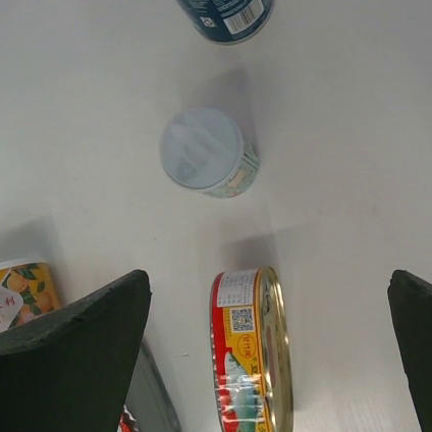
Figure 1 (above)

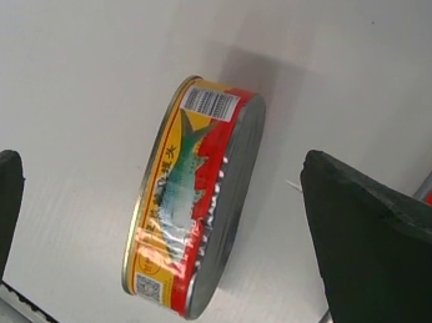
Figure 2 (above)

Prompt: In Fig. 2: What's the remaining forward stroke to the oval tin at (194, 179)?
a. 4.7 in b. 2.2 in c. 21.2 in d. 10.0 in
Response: b

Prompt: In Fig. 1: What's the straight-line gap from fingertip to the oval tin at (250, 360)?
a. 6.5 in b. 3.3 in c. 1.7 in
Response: a

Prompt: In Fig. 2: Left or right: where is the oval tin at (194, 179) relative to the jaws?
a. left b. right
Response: b

